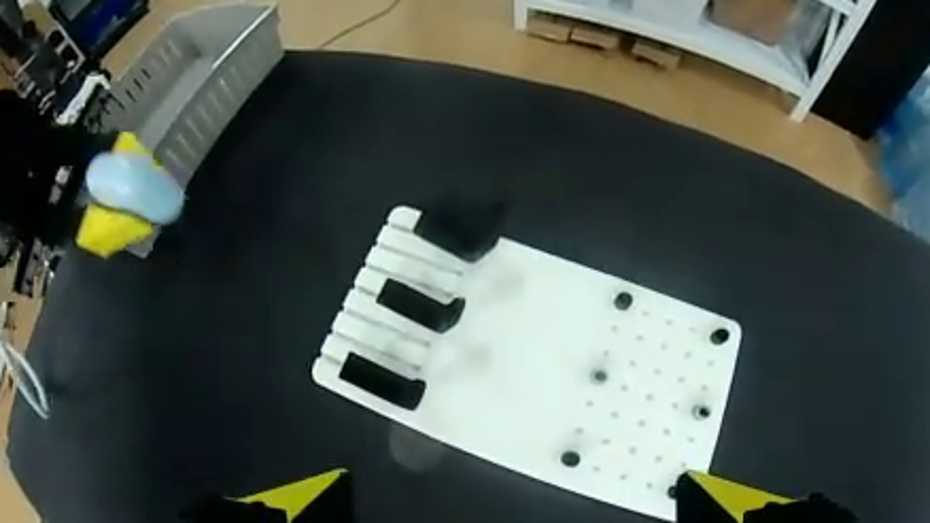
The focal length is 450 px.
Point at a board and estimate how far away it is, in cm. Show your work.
Pixel: (604, 402)
Edges: (494, 463), (565, 260)
Size in the image = √((565 − 494)² + (463 − 260)²) = 215 px
Real size ≈ 15.7 cm
Depth = focal length × real size ÷ size in the image = 450 × 15.7 ÷ 215 = 32.9 cm
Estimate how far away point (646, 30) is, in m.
1.32
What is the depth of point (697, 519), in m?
0.09
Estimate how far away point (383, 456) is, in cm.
29.7
